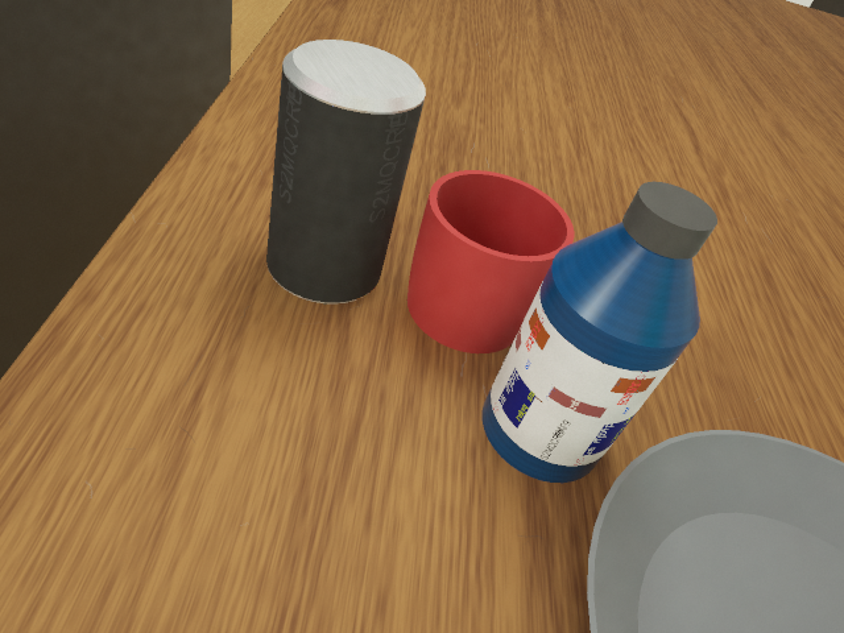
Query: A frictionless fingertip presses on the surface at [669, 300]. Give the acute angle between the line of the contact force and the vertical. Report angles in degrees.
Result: 56
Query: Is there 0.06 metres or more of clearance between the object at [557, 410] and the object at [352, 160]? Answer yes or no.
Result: Yes.
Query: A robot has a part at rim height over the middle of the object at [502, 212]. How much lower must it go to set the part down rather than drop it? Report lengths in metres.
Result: 0.07
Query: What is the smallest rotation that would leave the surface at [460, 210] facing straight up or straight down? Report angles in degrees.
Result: 89
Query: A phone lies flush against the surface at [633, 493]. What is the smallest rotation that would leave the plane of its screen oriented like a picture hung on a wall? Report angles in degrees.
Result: 49
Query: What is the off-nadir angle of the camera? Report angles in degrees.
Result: 48
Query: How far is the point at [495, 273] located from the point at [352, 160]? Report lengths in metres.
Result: 0.09
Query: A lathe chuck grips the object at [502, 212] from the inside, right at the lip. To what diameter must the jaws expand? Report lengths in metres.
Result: 0.07
